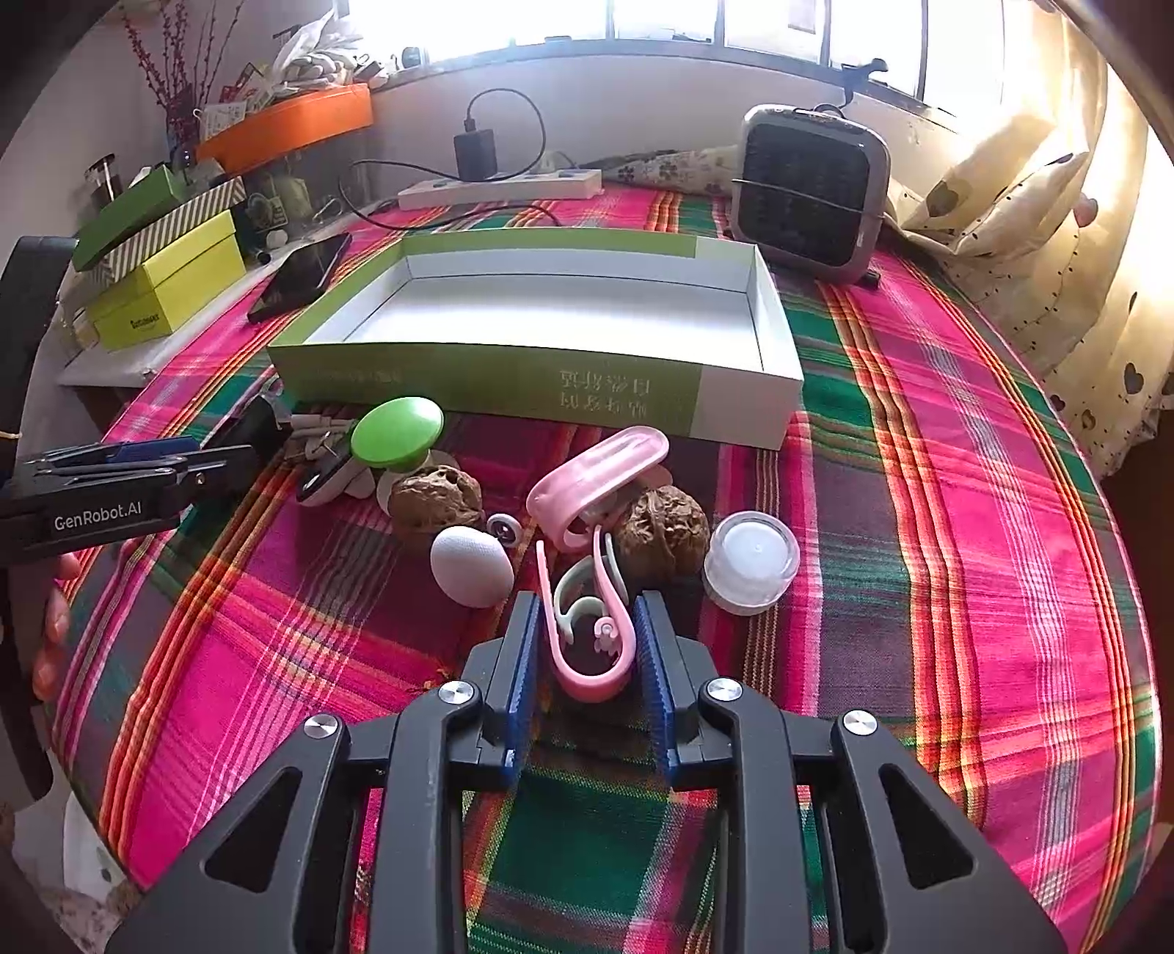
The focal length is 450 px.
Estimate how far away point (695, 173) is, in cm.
42.9
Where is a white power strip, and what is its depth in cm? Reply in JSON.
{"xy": [569, 183], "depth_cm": 42.0}
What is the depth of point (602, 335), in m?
0.222
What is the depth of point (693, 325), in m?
0.226
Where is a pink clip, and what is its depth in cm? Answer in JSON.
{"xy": [572, 492], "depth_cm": 13.2}
